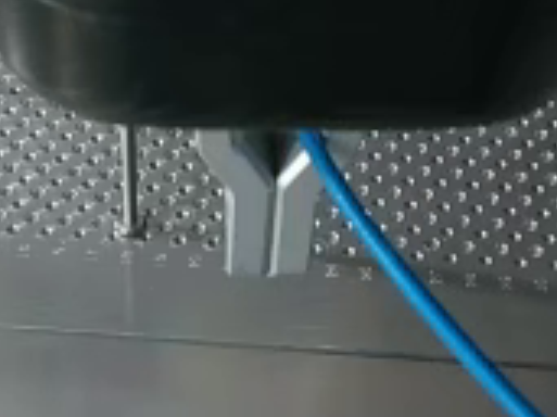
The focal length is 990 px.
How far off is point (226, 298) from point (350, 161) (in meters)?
0.137

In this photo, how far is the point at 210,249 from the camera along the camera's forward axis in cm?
58.2

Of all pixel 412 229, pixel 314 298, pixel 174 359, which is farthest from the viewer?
pixel 412 229

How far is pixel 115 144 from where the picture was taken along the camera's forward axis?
631mm

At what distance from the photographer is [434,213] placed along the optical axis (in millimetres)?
617

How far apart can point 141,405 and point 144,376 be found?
0.058 ft

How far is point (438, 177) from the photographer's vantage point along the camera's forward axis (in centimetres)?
63.9

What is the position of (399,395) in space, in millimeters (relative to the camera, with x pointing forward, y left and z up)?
(530, -63, -98)

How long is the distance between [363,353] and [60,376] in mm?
163

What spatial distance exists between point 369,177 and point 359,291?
0.091 meters

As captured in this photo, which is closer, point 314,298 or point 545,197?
point 314,298

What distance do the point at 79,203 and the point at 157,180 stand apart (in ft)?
0.168

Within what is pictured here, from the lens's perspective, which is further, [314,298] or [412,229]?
[412,229]

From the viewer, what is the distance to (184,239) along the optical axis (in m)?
0.585

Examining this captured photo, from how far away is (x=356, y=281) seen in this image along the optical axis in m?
0.577

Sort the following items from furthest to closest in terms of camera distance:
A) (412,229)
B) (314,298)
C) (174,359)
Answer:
(412,229)
(314,298)
(174,359)

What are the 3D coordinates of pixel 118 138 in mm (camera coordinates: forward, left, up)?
(634, 103, 45)

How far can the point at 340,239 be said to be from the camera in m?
0.597

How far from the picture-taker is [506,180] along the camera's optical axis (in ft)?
2.104

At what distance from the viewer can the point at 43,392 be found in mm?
508

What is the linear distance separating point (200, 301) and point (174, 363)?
0.142 feet

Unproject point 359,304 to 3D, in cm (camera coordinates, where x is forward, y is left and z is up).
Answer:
(56.5, -4.6, -5.4)
